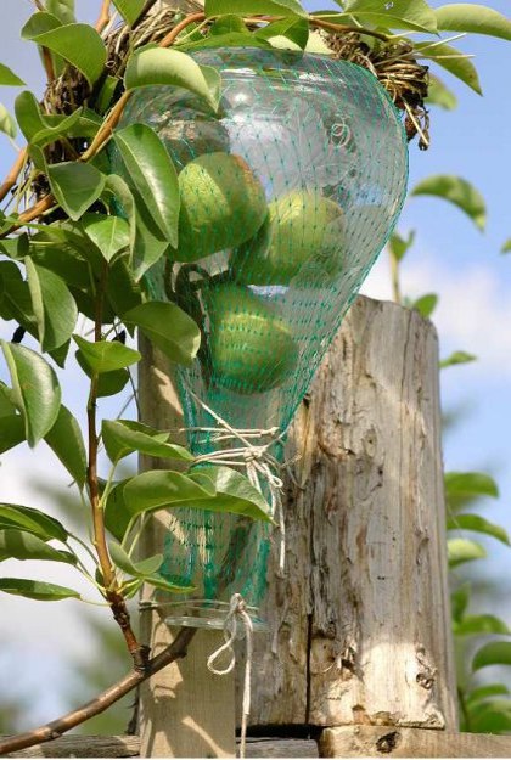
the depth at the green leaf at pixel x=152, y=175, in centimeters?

approx. 100.4 cm

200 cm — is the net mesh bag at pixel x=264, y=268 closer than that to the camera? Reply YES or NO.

YES

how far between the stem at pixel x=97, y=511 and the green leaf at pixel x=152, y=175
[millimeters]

approx. 177 mm

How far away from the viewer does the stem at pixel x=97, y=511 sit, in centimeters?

approx. 103.6 cm

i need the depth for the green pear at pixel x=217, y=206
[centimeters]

approx. 102.0 cm

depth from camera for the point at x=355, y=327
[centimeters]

approx. 131.2 cm

